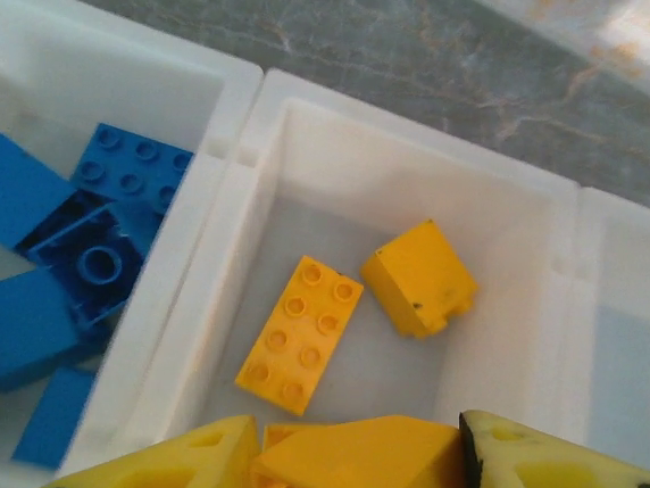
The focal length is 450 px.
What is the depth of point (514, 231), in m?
0.18
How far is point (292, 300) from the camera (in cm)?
19.5
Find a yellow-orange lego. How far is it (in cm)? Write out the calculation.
Pixel: (286, 362)
Edges: (268, 399), (332, 270)
Size in pixels = sqrt((332 - 268)^2 + (399 - 270)^2) = 144 px
Actual size ≈ 6.2 cm
Distance = focal length * actual size / size in pixels = 450 * 6.2 / 144 = 19.4 cm
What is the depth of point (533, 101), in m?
0.28
